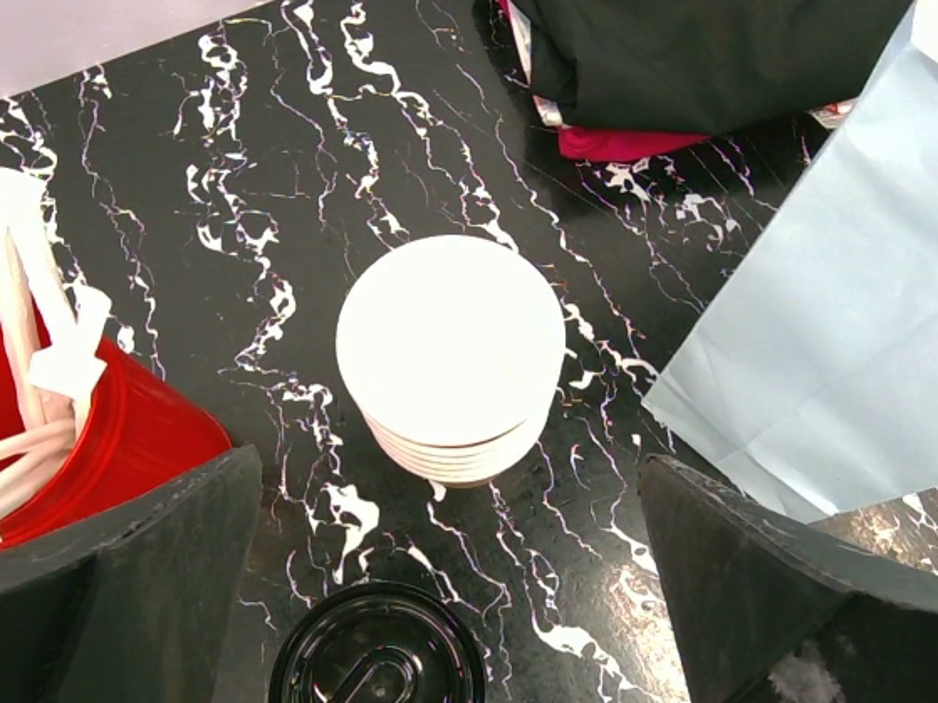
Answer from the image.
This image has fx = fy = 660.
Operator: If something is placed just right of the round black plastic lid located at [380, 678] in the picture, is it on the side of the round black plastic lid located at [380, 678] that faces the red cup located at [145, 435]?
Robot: No.
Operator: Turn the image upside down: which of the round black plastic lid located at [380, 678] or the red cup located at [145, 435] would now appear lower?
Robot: The red cup.
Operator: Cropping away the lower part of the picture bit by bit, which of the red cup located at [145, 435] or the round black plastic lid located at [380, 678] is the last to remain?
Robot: The red cup.
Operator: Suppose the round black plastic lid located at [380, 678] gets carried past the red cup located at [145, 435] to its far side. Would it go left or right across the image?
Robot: Left.
